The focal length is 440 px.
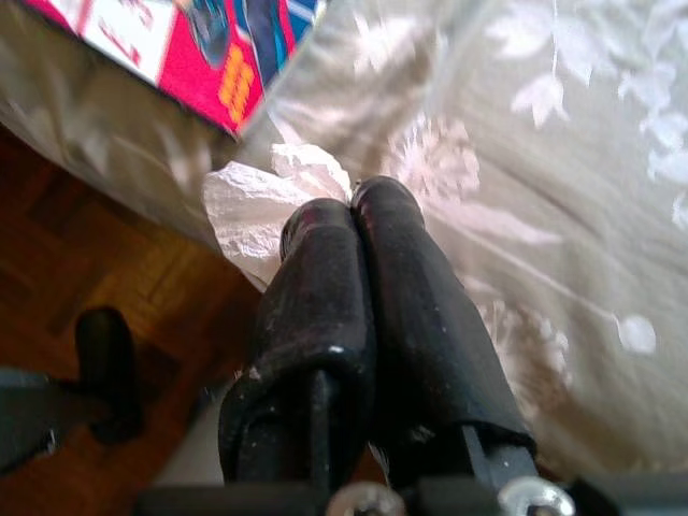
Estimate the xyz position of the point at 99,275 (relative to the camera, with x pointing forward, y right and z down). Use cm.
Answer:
(65.8, -37.7, 3.2)

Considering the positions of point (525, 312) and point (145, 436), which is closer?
point (525, 312)

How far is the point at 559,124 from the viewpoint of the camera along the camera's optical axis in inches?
9.87

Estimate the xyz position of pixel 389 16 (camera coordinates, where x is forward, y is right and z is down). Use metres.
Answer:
(0.243, 0.026, -0.136)

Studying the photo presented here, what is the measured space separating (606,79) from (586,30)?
0.102 ft

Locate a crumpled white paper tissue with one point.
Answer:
[253,205]

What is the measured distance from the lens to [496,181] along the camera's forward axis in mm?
248

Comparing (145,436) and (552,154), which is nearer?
(552,154)

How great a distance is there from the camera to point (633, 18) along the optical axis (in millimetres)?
253

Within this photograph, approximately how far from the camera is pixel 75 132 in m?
0.255

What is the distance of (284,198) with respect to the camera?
0.143 metres

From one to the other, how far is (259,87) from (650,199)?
23.7cm

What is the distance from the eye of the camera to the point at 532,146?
0.249 metres

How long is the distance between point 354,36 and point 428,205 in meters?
0.105

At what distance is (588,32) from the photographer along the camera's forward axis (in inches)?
9.90

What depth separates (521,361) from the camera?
26.0 cm

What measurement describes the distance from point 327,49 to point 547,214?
15.8 cm

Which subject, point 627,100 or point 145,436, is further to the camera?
point 145,436
